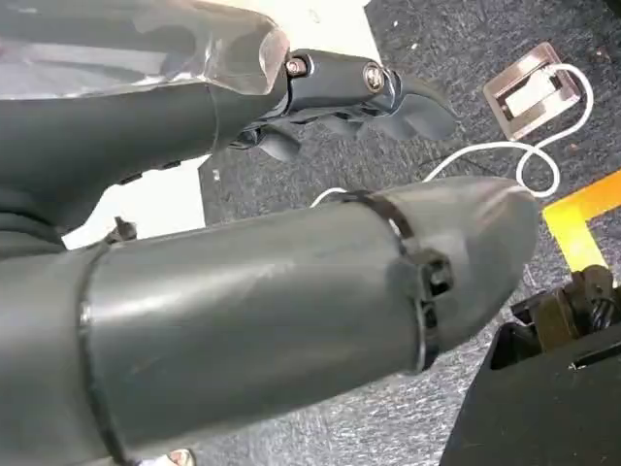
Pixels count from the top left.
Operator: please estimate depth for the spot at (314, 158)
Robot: 1002 mm
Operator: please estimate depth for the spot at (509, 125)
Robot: 661 mm
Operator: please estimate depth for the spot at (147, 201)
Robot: 1275 mm
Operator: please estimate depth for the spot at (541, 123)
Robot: 625 mm
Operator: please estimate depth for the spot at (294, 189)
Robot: 1045 mm
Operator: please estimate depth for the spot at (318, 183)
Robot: 981 mm
